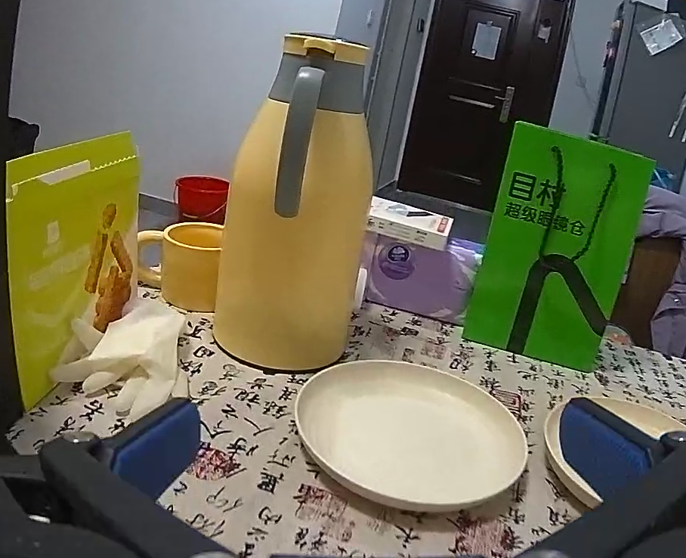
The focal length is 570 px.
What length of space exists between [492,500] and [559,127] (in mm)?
4745

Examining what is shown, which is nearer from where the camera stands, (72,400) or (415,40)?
(72,400)

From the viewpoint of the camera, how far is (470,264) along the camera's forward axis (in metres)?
0.699

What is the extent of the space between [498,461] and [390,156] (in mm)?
4453

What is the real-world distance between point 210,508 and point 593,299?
0.498m

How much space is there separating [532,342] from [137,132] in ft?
10.094

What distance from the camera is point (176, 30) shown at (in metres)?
2.938

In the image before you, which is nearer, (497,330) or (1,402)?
(1,402)

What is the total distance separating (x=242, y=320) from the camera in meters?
0.543

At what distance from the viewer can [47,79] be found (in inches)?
129.80

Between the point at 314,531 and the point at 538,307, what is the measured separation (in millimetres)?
417

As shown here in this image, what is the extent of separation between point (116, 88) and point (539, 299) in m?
3.214

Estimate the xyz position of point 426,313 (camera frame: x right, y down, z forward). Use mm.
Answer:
(109, 45, 737)

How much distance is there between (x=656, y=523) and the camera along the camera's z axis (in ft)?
0.216

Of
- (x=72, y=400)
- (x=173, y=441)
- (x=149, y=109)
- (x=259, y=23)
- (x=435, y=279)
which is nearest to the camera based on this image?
(x=173, y=441)

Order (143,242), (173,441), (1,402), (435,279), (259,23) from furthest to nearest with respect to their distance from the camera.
(259,23) > (435,279) > (143,242) > (1,402) > (173,441)

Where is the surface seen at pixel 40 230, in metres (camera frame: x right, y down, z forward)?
(-0.237, -0.036, 0.395)

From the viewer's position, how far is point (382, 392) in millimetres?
547

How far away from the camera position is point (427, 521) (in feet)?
1.284

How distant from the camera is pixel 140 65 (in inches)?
120.71

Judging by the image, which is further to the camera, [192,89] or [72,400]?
[192,89]

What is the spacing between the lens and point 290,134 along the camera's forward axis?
17.28 inches

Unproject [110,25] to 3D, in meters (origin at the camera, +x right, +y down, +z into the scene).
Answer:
(-1.468, -1.552, 3.049)
